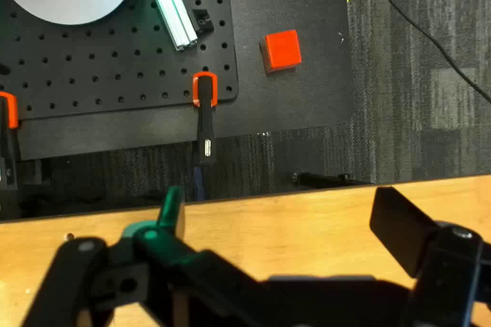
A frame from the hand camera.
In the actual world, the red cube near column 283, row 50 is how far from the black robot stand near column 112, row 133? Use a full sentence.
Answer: The red cube and the black robot stand sit about 22.6 cm from each other.
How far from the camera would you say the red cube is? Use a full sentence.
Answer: From where the picture was taken, the red cube is about 41.3 cm away.
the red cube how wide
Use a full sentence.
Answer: To grasp the red cube, the gripper must open about 4.4 cm.
